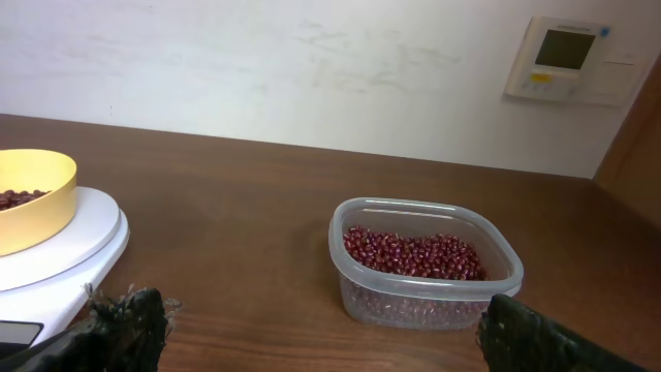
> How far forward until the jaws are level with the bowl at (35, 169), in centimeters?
22.1cm
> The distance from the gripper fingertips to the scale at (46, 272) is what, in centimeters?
28.0cm
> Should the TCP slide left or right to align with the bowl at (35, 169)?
left
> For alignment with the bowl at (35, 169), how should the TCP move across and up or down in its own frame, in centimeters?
left: 28.1cm and down: 4.7cm
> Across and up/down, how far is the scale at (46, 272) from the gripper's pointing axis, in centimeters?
left: 22.2cm and down: 10.0cm
